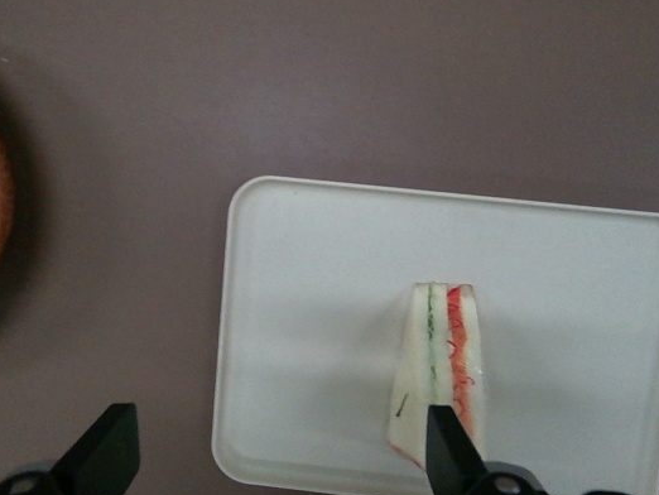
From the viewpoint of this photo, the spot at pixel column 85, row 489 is 11.4 cm away.
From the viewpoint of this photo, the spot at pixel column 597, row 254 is 39.8 cm away.
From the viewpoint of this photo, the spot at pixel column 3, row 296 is 42.4 cm away.
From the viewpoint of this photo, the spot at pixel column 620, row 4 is 38.2 cm away.
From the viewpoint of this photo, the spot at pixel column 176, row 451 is 43.1 cm away.
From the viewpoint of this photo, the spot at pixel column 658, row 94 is 38.6 cm away.
